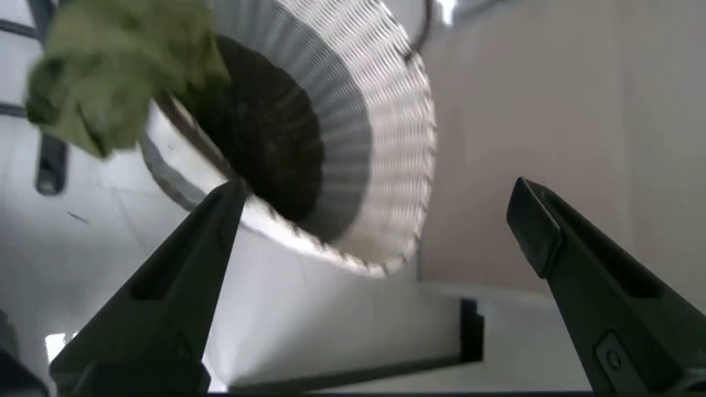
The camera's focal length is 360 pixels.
Relative to the camera, the surface at (504, 341) is deeper than the surface at (659, 118) by 36.2 cm.
The direct distance between the surface at (364, 325) and the surface at (504, 341) works out to 44.6 cm.
Measured from the camera, the surface at (364, 325) sits behind the surface at (158, 124) by 66.8 cm.
Along the camera's viewing axis, the surface at (158, 97) is 30.5 cm out.
